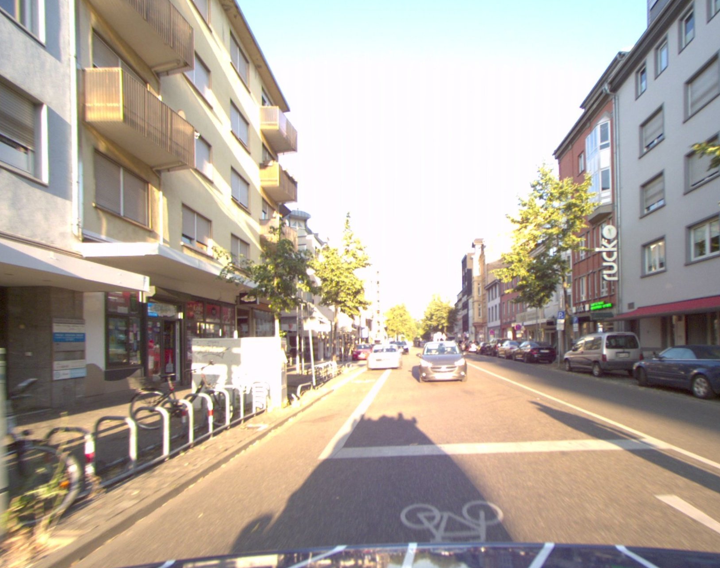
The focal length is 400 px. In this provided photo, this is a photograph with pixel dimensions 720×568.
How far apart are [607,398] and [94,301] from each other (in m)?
13.7

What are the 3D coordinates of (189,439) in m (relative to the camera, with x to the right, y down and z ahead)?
(-2.68, 2.52, 6.60)

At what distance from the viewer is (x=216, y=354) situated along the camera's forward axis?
31.2 ft

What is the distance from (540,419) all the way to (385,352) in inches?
610

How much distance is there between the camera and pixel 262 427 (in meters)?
7.86

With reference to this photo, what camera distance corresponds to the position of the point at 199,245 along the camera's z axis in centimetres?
1709

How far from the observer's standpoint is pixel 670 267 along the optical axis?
1694 cm

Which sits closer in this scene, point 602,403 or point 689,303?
point 602,403

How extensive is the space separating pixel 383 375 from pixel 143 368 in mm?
10064

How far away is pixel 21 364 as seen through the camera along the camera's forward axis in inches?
383

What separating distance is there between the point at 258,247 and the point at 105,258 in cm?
1211

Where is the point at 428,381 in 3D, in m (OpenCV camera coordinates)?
(2.50, 3.49, 13.79)

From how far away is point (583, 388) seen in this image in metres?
12.2

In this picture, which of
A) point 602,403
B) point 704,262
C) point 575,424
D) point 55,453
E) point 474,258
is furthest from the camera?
point 474,258

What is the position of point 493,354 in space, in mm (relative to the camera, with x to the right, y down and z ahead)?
(12788, 6632, 36207)

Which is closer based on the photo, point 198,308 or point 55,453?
point 55,453

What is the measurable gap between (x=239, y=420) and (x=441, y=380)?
25.3 ft

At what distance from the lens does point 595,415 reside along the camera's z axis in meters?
7.61

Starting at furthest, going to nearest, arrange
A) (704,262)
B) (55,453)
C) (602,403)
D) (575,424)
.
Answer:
(704,262), (602,403), (575,424), (55,453)

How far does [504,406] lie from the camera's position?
356 inches

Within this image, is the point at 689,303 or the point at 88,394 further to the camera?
the point at 689,303

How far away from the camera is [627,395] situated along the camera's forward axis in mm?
10351

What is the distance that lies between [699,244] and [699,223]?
975 millimetres
